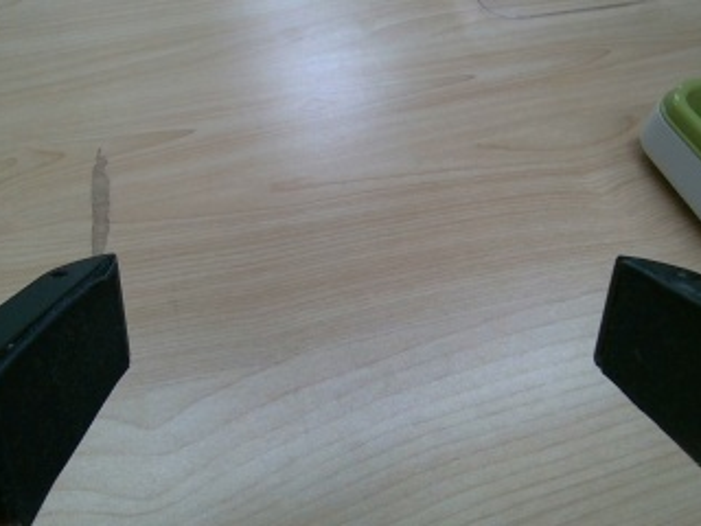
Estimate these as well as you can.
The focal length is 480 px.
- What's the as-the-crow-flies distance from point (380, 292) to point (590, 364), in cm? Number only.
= 9.8
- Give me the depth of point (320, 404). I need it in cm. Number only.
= 20.3
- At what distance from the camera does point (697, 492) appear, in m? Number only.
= 0.193
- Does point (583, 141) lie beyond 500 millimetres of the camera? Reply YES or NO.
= NO
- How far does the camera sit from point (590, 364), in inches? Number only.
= 8.6
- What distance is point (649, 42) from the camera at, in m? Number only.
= 0.344
